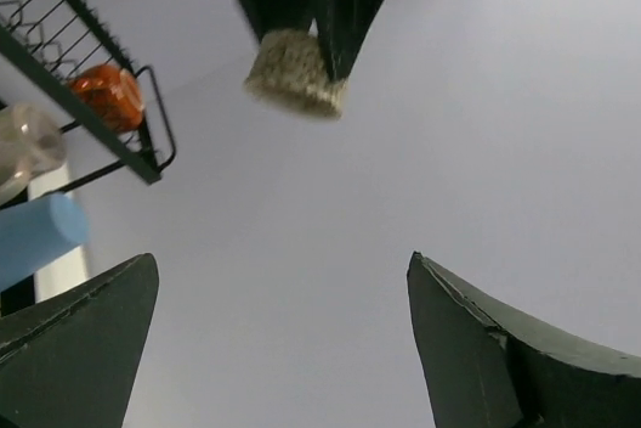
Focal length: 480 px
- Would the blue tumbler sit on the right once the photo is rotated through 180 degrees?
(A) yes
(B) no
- (A) yes
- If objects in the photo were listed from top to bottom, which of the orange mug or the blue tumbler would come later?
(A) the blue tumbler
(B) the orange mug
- (A) the blue tumbler
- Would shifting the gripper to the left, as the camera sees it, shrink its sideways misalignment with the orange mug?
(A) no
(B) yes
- (B) yes
